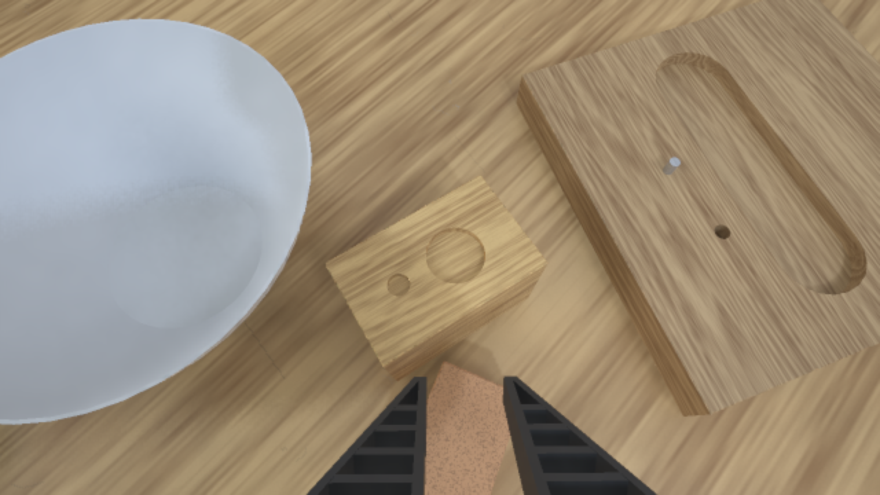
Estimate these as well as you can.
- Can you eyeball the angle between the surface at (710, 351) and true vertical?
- roughly 90 degrees
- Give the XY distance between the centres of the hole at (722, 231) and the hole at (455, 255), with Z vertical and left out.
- roughly 13.1 centimetres
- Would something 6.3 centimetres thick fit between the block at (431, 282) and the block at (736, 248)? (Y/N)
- N
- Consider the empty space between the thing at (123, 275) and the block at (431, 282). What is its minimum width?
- roughly 1.4 centimetres
